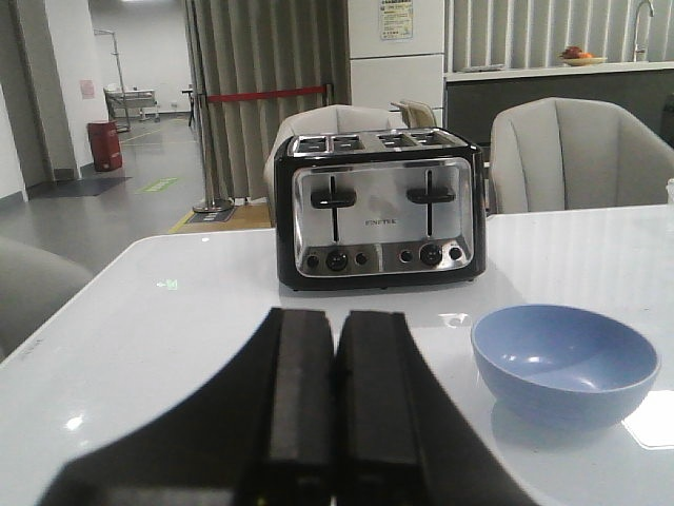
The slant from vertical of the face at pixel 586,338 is 22 degrees.
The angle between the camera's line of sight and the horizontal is 20 degrees.
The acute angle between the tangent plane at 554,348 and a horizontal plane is 57 degrees.
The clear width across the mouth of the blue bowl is 5.1 inches.
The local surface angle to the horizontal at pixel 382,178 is 89 degrees.
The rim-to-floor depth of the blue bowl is 2.0 inches.
